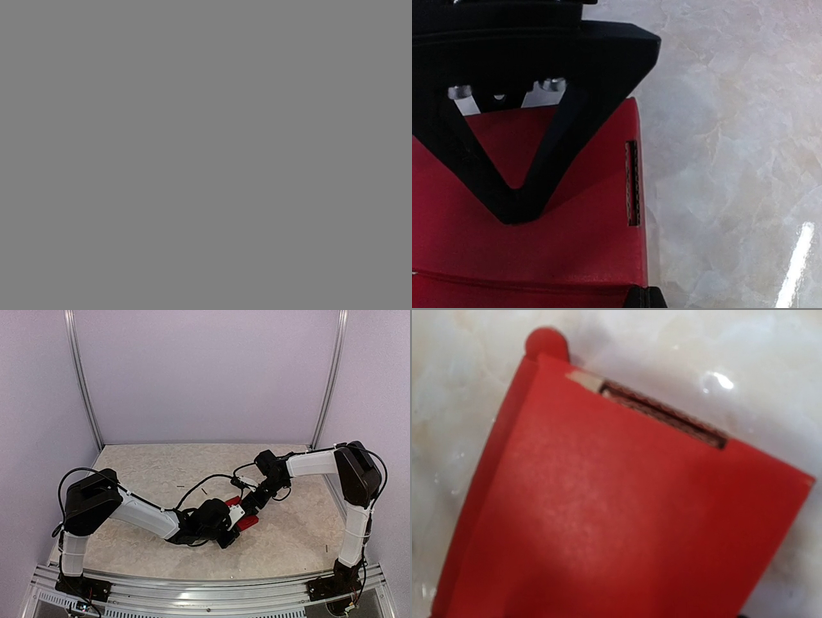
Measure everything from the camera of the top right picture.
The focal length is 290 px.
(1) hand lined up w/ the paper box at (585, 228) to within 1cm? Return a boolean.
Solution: false
